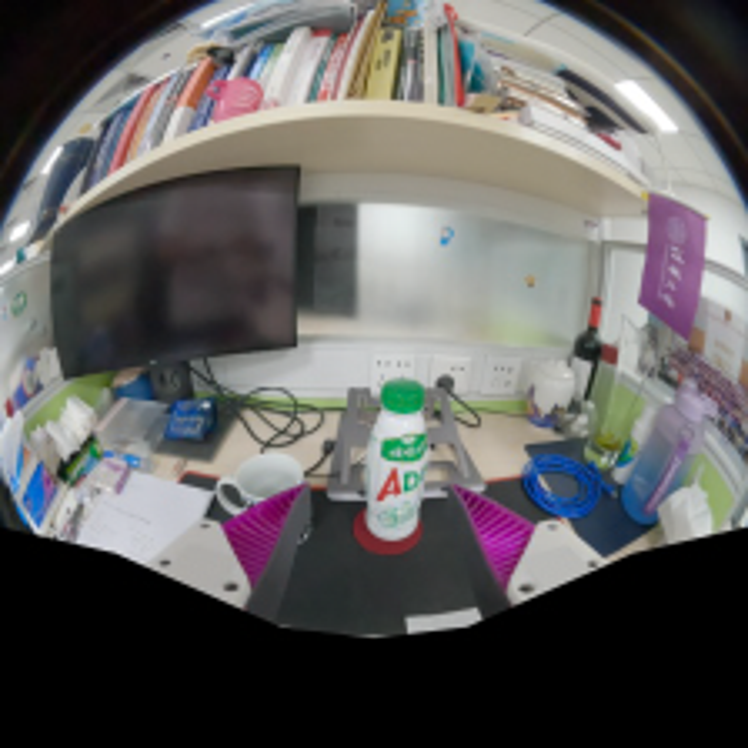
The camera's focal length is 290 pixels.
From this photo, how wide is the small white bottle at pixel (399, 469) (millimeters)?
59 millimeters
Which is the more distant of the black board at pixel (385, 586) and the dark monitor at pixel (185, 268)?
the dark monitor
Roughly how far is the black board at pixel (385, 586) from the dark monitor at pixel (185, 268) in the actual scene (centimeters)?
53.5 centimeters
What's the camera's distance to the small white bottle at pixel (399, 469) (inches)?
10.4 inches
